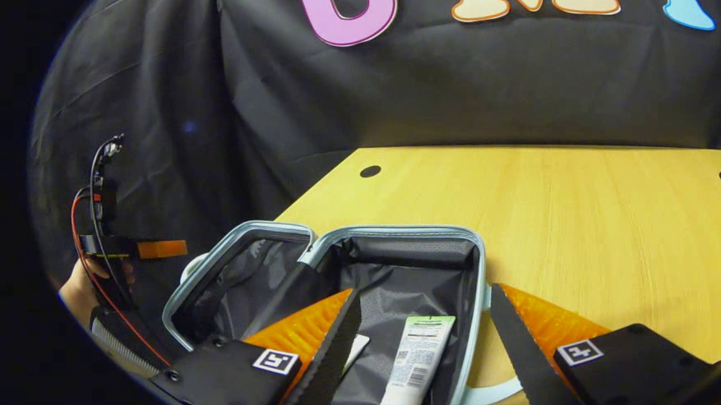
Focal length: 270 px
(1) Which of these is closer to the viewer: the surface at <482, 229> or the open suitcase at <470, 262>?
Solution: The open suitcase at <470, 262>.
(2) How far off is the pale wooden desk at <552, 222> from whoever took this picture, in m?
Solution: 0.327 m.
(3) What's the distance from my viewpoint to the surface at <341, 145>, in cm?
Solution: 77.7 cm.
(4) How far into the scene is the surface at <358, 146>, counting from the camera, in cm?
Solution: 75.2 cm.
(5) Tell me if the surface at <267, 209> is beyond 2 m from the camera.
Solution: No.
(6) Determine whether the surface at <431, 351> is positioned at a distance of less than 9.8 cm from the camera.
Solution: No.
